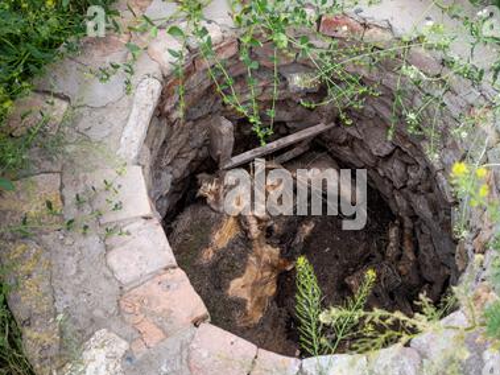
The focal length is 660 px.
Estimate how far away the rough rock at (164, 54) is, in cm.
316.2
